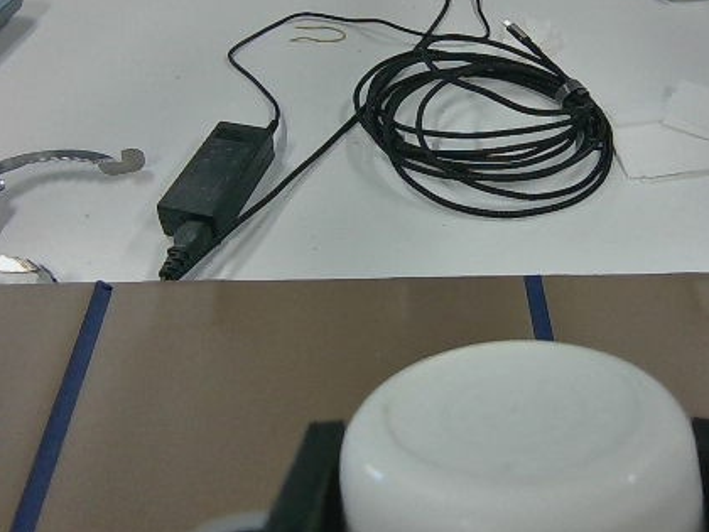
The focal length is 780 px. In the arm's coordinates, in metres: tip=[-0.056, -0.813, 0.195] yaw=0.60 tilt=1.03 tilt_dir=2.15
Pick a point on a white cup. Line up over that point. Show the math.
White cup: at (510, 460)
Going straight down, the gripper lands at: (518, 463)
Gap right in the picture ≈ -0.006 m
Gap up in the picture ≈ -0.025 m
Picture right, in the arm's axes = (cos(yaw), sin(yaw)) = (cos(0.60), sin(0.60)) = (0.825, 0.565)
Picture up, in the arm's axes = (-sin(yaw), cos(yaw)) = (-0.565, 0.825)
Move = gap right × picture right + gap up × picture up = -0.006 × (0.825, 0.565) + (-0.025) × (-0.565, 0.825) = (0.009, -0.024) m
Goal = tip + move = (-0.056, -0.813) + (0.009, -0.024) = (-0.047, -0.837) m
Distance to move = √(0.009² + (-0.024)²) = 0.026 m
Lined up to begin with (within 0.02 m)? 0.026 ≥ 0.02, so no
